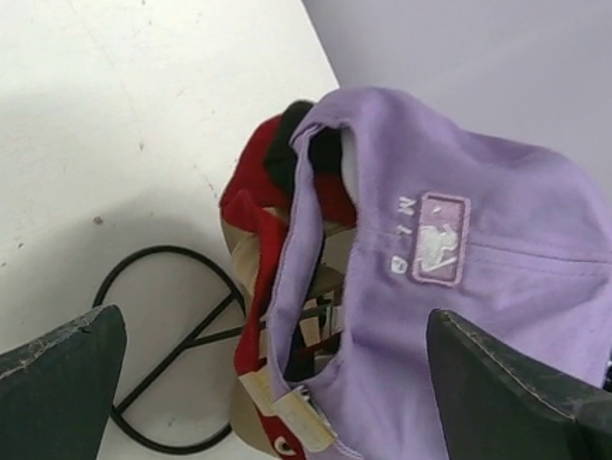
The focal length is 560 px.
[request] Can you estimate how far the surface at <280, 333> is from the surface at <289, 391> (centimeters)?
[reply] Roughly 1.9 cm.
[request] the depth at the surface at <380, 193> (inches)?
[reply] Depth: 8.1 in.
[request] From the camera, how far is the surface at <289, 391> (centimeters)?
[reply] Somewhere near 18.1 cm.
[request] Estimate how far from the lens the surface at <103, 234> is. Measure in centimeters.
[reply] 36.4 cm or so.
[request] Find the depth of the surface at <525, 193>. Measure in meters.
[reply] Roughly 0.211 m from the viewpoint.
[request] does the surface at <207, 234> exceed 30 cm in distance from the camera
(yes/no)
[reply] yes
